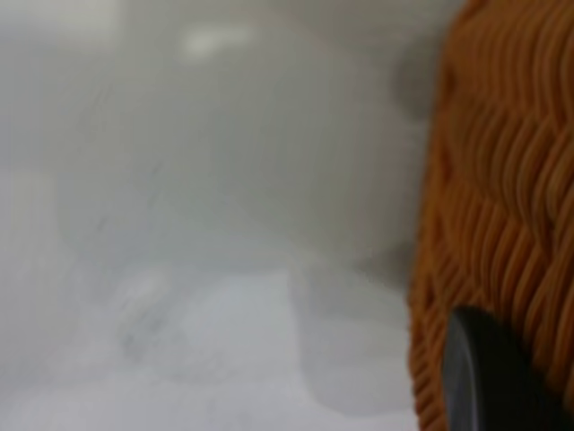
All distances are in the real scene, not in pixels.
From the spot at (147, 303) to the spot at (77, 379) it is 4 cm.
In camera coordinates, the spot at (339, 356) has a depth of 23 cm.
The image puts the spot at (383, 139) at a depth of 20 cm.
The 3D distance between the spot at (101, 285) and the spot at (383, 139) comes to 11 cm.
